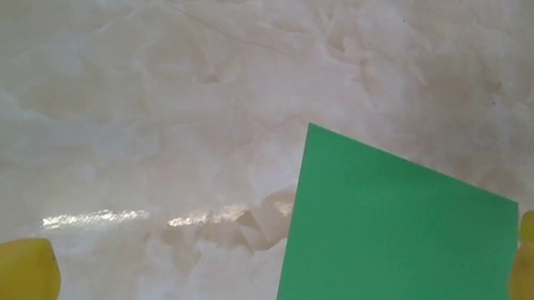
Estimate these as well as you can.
1. Would you need to slide right to line up with the green paper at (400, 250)? (yes/no)
Yes.
2. If the gripper moves 8 cm in the direction it points, is it still short of the green paper, or not? (yes/no)
Yes.
